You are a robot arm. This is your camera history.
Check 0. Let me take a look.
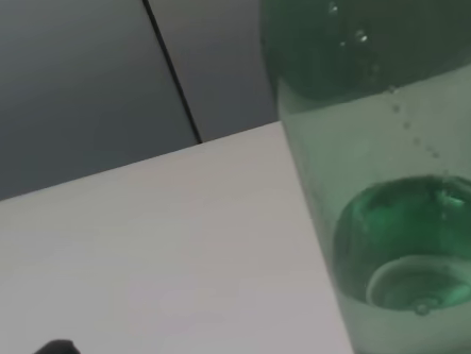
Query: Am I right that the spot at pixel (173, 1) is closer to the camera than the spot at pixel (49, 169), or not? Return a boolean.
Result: true
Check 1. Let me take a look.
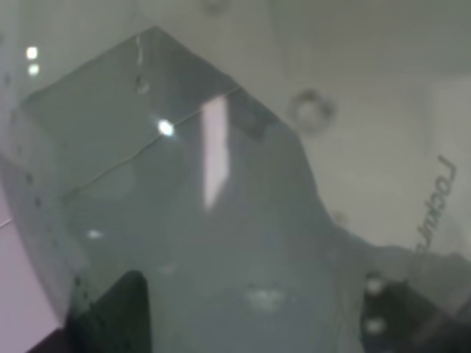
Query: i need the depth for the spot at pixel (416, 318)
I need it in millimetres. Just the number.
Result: 92
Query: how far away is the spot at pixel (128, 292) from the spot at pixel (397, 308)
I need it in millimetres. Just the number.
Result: 62
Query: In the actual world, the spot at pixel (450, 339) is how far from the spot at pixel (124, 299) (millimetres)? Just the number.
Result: 69
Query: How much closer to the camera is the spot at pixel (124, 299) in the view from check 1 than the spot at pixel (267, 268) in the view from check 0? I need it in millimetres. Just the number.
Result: 213
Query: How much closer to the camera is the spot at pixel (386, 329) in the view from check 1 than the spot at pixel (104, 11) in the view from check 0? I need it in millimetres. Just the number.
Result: 397
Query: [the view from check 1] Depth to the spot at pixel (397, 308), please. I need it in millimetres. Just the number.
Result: 99
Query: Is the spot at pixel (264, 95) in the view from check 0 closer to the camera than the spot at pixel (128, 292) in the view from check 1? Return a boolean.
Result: false
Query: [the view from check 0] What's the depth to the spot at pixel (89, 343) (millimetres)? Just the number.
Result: 310
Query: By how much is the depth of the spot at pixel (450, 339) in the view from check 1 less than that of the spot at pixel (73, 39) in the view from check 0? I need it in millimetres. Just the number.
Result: 429
